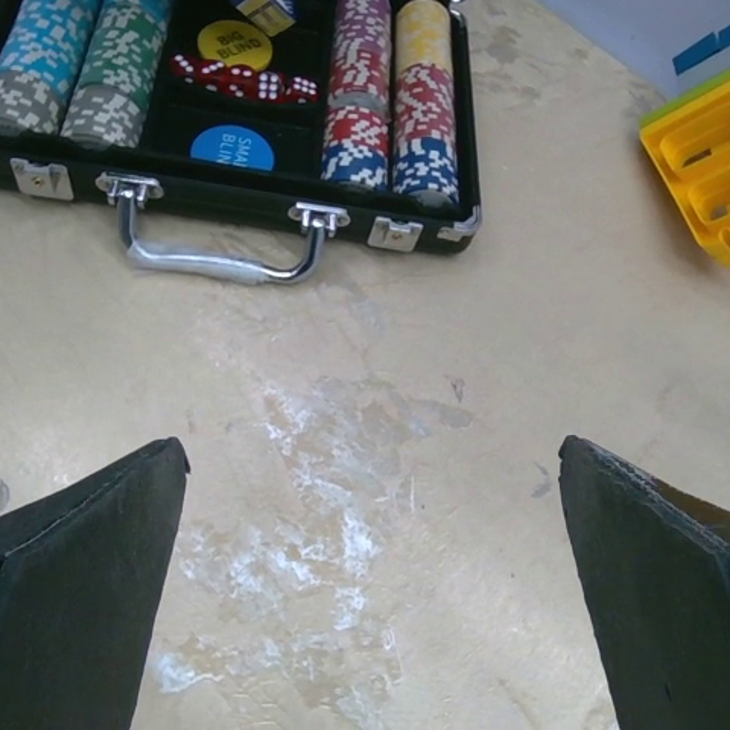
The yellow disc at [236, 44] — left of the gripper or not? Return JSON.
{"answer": true}

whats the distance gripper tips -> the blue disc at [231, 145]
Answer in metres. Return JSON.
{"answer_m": 0.319}

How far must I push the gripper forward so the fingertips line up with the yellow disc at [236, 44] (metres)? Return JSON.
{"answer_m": 0.388}

